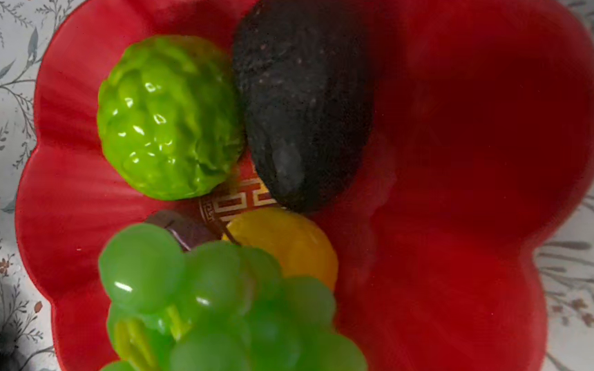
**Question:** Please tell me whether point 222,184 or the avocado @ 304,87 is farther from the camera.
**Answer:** point 222,184

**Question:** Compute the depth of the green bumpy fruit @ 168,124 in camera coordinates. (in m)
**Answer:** 0.195

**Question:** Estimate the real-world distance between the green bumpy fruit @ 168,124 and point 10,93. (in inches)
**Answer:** 8.1

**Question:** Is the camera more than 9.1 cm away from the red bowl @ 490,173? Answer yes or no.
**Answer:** Yes

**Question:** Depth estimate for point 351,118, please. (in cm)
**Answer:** 20.2

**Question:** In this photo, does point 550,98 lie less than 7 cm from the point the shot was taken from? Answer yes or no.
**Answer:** No

